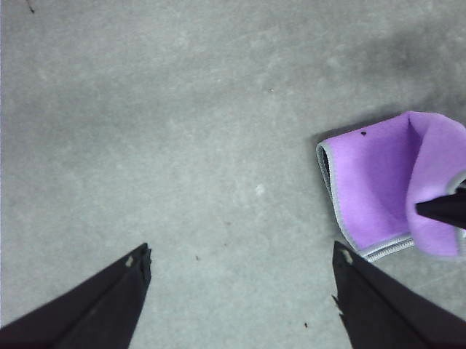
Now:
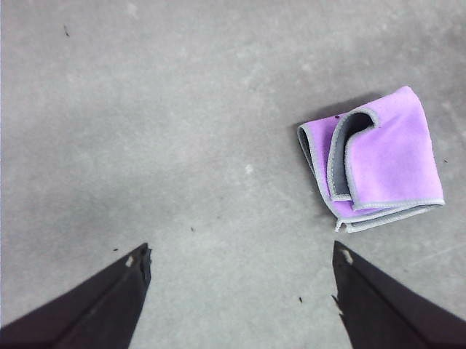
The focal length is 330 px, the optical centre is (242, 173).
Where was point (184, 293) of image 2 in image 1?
[190, 323]
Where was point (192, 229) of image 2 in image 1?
[197, 258]
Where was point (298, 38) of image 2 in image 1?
[326, 19]
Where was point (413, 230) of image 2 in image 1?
[424, 253]
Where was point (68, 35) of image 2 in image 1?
[32, 10]
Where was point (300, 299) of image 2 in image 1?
[305, 324]
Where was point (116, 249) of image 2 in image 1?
hidden
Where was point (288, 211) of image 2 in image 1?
[300, 237]
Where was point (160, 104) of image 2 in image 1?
[157, 110]
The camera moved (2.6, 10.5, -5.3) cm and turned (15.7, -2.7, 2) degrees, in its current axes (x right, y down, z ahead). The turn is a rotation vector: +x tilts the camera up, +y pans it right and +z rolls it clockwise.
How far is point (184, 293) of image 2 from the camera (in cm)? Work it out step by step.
Match in image 1: (190, 323)
Lens distortion: small
Corrected for the turn = (190, 323) rotated by (-15.7, 2.7, -2) degrees = (206, 452)
Shift in y = 452 - 293 = 159 px
Pixels from centre = 452 - 173 = 279 px
Depth = (focal length * move down - pixels from centre * move ahead) / shift = (330 * 10.5 - 279 * (-5.3)) / 159 = (3465 - (-1478.7)) / 159 = 4943.7 / 159 = 31.1 cm
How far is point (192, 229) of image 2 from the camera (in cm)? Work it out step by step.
Match in image 1: (197, 258)
Lens distortion: small
Corrected for the turn = (197, 258) rotated by (-15.7, 2.7, -2) degrees = (213, 365)
Shift in y = 365 - 229 = 136 px
Pixels from centre = 365 - 173 = 192 px
Depth = (focal length * move down - pixels from centre * move ahead) / shift = (330 * 10.5 - 192 * (-5.3)) / 136 = (3465 - (-1017.6)) / 136 = 4482.6 / 136 = 33.0 cm
